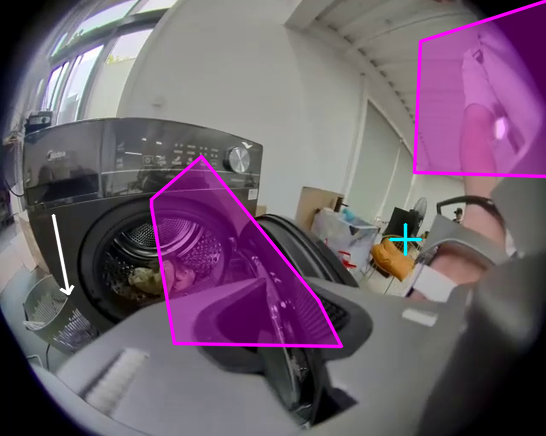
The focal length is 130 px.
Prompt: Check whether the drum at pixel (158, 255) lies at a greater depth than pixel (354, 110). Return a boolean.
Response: false

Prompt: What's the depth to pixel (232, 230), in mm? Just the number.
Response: 377

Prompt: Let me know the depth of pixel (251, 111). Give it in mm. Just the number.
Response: 807

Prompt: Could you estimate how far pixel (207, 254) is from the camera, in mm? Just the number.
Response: 636

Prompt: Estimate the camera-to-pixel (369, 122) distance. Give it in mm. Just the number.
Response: 1372

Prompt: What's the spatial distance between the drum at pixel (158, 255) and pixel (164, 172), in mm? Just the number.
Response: 630

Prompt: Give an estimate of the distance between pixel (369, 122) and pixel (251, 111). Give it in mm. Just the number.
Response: 1773

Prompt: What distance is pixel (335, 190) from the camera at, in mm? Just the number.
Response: 1388

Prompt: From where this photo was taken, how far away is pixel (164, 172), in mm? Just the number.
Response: 189

